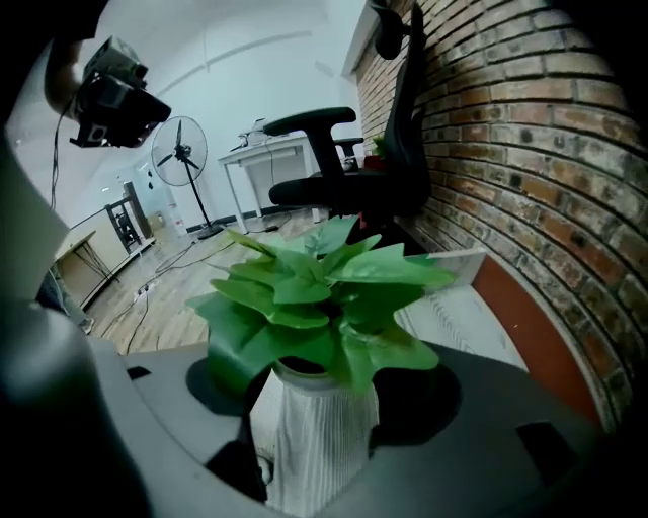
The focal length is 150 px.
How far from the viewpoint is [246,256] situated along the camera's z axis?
44.84 inches

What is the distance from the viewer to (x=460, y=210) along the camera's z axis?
1.401 feet

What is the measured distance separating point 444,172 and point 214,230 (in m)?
2.308

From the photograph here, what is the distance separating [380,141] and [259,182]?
1475mm

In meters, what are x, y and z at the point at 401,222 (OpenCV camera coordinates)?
(0.518, -0.218, 0.902)

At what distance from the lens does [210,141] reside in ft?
4.514

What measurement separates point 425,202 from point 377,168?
1.465 ft

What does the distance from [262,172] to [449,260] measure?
6.452ft

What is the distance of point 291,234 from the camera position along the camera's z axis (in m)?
1.349

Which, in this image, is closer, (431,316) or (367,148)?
(431,316)

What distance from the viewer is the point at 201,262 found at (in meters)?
1.179

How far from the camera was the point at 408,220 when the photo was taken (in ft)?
2.659

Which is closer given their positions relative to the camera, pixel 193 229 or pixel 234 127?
pixel 234 127

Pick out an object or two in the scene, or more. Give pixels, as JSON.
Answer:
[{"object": "white ribbed pot", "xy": [314, 430]}]

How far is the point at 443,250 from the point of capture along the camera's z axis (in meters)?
0.547

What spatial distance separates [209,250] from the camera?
137.0 centimetres

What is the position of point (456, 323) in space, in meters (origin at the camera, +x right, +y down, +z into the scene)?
(0.169, 0.083, 0.146)

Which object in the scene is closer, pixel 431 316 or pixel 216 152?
pixel 431 316
